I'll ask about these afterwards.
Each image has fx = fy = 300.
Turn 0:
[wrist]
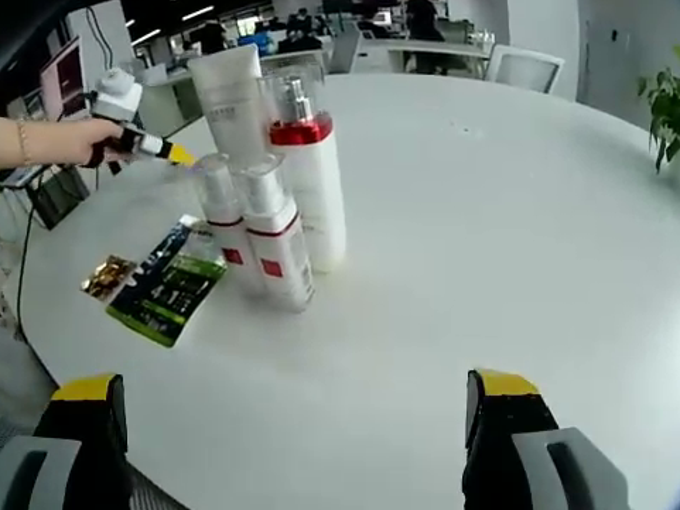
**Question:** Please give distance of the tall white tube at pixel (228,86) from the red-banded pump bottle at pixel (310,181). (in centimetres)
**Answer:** about 8.9 centimeters

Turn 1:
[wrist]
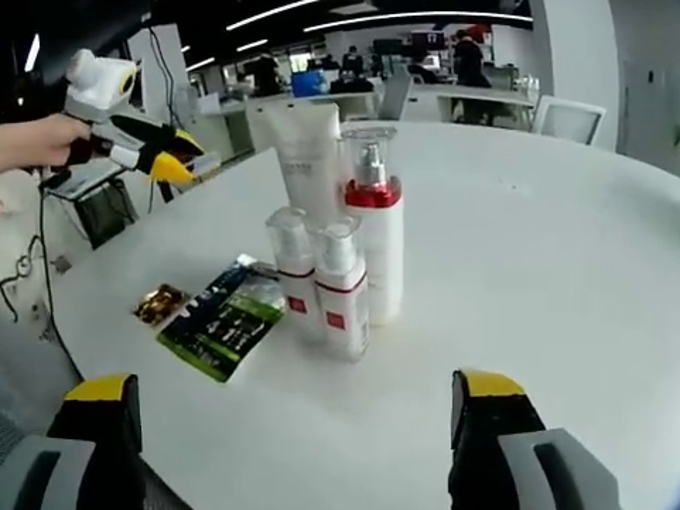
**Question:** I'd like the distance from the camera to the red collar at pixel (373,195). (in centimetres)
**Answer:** about 19.9 centimeters

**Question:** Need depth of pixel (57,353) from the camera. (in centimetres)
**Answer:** about 23.2 centimeters

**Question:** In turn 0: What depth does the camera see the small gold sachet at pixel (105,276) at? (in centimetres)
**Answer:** about 27.8 centimeters

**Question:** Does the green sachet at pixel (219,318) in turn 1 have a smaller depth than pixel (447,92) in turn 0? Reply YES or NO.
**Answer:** YES

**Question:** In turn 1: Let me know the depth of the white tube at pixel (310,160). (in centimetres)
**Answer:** about 21.5 centimeters

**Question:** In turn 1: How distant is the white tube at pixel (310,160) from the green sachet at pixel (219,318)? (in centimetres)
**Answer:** about 18.7 centimeters

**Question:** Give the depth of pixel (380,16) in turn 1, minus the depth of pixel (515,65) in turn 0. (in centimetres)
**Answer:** 337.3 centimeters

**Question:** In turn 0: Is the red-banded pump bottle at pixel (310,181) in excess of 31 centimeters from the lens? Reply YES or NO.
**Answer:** NO

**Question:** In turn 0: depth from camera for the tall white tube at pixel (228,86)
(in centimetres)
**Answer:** about 17.2 centimeters

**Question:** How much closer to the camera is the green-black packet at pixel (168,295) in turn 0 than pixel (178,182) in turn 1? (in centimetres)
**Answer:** 4.0 centimeters

